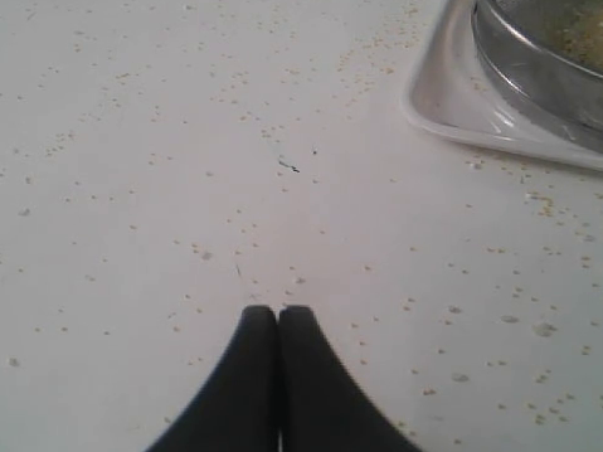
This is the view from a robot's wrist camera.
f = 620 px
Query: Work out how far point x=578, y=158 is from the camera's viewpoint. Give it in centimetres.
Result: ~30.3 centimetres
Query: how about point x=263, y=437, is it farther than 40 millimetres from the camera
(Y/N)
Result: Y
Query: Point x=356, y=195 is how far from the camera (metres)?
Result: ~0.310 metres
